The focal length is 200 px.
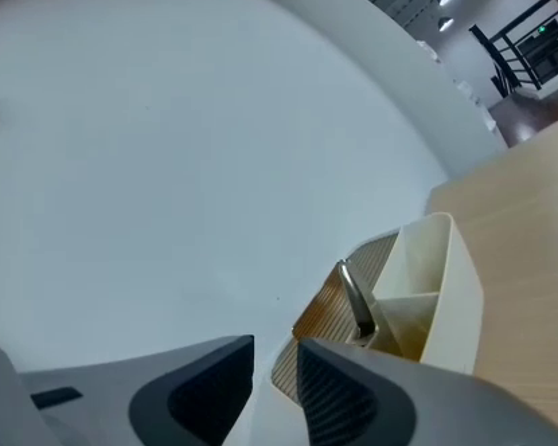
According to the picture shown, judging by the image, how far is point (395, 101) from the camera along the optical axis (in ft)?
2.598

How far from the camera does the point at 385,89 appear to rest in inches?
30.89

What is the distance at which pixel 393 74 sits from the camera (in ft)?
2.398

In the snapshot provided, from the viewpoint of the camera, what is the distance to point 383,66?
732 mm

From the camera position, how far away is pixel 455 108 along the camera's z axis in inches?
25.92

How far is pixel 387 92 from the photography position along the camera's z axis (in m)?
0.786

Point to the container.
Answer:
(430, 288)
